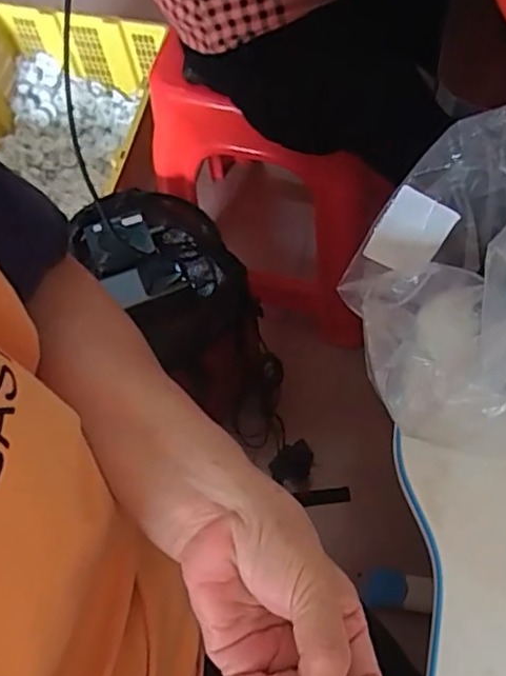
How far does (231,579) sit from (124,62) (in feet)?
4.206

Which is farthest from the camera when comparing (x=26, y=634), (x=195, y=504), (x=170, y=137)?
(x=170, y=137)

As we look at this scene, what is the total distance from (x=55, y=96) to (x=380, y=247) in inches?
45.10

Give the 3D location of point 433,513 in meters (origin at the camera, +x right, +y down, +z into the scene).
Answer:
(0.124, 0.119, 0.382)

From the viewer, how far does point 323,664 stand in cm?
22.9

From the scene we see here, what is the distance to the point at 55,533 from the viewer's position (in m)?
0.262

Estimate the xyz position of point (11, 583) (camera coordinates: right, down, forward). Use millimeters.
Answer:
(-90, 96, 243)

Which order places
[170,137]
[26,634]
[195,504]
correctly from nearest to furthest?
[26,634] → [195,504] → [170,137]

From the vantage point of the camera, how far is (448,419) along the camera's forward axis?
1.088ft

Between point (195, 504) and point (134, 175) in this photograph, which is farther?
point (134, 175)

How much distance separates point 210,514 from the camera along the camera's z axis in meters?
0.282

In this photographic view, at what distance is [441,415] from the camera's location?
33.3 cm

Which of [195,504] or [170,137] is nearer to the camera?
[195,504]

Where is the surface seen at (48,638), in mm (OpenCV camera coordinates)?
(-83, 129, 262)

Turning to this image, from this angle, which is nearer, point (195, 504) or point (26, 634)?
point (26, 634)

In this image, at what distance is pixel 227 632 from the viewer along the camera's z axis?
267mm

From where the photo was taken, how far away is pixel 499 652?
1.110 feet

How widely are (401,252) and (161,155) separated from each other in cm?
56.9

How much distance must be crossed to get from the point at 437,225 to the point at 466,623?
0.916 feet

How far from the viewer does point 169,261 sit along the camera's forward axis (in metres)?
0.818

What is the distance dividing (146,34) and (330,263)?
0.642 m

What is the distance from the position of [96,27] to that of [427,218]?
109.2 cm

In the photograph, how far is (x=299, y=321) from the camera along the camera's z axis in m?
1.153
